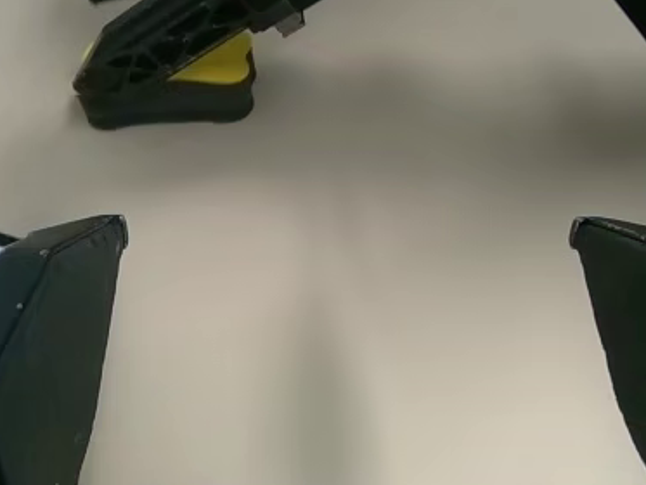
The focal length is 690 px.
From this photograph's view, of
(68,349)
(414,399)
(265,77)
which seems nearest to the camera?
(68,349)

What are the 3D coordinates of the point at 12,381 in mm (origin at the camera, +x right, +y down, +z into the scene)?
(-29, 13, 63)

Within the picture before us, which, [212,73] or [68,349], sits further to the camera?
[212,73]

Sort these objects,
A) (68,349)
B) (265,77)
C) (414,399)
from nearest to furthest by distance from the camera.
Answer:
(68,349)
(414,399)
(265,77)

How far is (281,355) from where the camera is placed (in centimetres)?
20.4

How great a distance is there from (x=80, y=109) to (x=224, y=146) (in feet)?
0.211

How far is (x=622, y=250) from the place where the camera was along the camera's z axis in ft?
0.305

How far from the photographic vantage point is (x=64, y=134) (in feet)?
0.858

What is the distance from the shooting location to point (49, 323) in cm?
7.1

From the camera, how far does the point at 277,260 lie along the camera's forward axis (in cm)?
22.5

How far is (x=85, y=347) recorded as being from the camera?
8.4 centimetres

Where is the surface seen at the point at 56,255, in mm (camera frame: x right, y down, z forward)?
(-30, 1, 76)

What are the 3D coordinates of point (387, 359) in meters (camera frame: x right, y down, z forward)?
(0.018, 0.034, 0.202)

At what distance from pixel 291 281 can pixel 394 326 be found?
3.6 cm

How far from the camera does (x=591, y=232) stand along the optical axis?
0.103 m

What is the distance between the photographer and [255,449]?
0.615ft

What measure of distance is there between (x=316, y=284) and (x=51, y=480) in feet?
0.489

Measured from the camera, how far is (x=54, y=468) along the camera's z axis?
74 millimetres

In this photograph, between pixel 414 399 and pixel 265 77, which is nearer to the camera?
pixel 414 399

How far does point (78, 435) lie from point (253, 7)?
6.69 inches

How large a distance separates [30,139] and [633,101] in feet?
0.791
